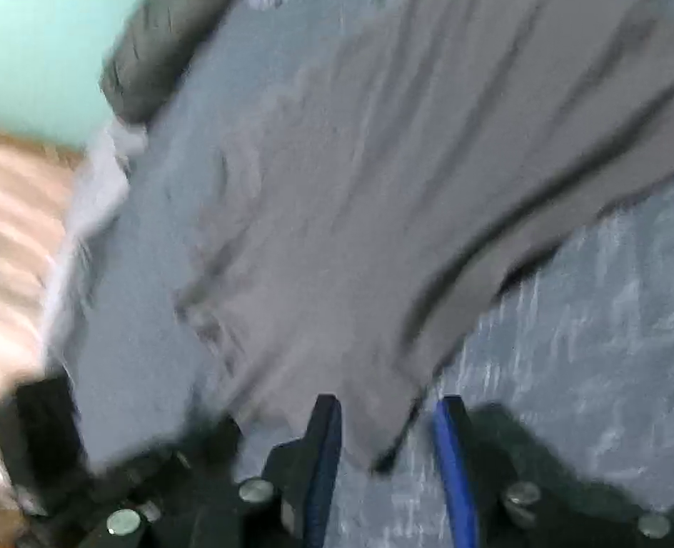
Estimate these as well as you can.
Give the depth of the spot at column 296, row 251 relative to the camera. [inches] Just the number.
10.3
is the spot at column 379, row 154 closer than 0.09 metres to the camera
Nope.
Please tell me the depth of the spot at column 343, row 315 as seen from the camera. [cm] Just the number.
20.7
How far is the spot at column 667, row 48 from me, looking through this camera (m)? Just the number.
0.105
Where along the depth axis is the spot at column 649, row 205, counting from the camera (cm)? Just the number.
10.2
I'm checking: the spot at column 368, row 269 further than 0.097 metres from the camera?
Yep.
